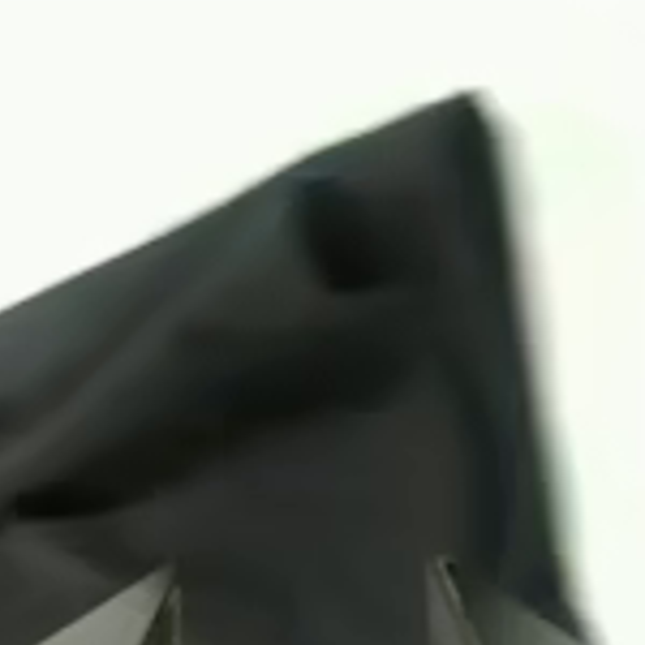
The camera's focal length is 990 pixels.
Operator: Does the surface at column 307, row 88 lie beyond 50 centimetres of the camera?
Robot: no
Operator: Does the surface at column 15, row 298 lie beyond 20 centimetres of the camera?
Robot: yes
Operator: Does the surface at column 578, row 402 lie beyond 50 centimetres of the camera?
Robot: no
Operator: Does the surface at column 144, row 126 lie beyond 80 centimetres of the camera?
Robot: no
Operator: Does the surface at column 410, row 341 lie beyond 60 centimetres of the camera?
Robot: no
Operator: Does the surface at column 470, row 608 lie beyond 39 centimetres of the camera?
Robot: no
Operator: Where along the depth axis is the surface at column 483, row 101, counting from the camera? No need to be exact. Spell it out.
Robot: twenty-three centimetres
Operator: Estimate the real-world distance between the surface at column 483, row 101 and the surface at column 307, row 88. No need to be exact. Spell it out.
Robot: six centimetres
